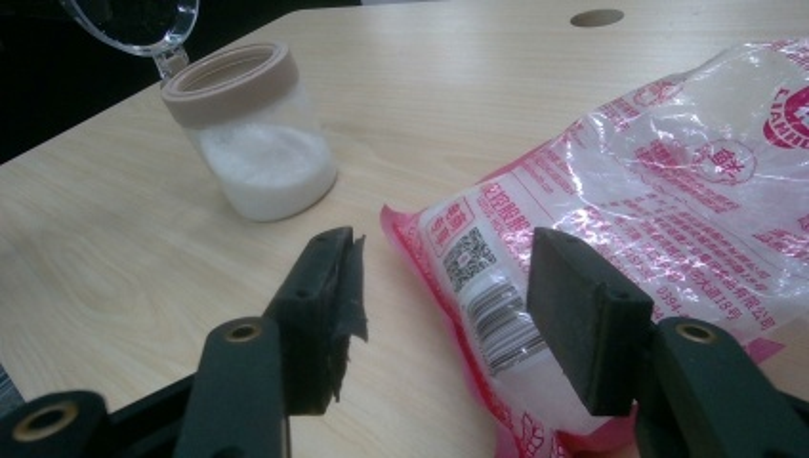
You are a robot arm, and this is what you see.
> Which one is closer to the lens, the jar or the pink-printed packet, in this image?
the pink-printed packet
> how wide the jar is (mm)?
approximately 71 millimetres
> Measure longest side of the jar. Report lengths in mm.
approximately 115 millimetres
